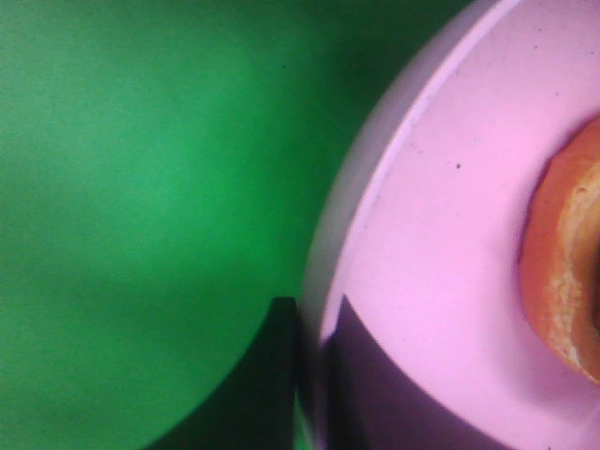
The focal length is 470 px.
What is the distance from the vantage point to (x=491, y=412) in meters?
0.153

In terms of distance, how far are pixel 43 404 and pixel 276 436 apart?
166 millimetres

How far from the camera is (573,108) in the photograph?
0.459 ft

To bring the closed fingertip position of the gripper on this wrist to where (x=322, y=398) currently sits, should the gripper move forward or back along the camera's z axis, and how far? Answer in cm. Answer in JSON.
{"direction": "back", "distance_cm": 2.2}

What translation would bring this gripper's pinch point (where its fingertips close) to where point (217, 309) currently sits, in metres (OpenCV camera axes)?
(-0.038, 0.016, 0.096)

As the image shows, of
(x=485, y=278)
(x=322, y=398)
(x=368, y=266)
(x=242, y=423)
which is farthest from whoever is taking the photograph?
(x=485, y=278)

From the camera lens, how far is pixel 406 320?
0.131m

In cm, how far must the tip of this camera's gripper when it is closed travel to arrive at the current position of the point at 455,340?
5.2

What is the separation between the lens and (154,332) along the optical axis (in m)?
0.202

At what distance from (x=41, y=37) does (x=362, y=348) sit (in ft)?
0.460

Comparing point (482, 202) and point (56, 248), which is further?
point (56, 248)

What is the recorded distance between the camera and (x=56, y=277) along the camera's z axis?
175 millimetres

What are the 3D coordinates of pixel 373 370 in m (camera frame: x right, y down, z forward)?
(0.013, 0.029, 0.084)

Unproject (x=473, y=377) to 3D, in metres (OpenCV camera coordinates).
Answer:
(0.054, 0.053, 0.148)

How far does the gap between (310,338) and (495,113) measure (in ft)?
0.259

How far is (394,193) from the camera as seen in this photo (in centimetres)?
12.0

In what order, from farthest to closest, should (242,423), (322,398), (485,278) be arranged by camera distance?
(485,278)
(322,398)
(242,423)

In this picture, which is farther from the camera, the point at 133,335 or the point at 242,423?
the point at 133,335

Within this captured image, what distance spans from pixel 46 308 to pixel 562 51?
7.49 inches

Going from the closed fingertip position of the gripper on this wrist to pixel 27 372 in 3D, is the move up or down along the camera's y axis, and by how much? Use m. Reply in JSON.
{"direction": "down", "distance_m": 0.031}

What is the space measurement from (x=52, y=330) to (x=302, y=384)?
0.120 meters

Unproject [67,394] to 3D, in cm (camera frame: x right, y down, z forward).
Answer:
(-9.3, 7.5, 18.9)

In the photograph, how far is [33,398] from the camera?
18.2 cm

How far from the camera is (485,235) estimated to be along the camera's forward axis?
0.142 m

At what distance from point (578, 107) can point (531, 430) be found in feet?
0.354

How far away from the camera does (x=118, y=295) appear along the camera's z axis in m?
0.189

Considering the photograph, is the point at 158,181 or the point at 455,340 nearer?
the point at 455,340
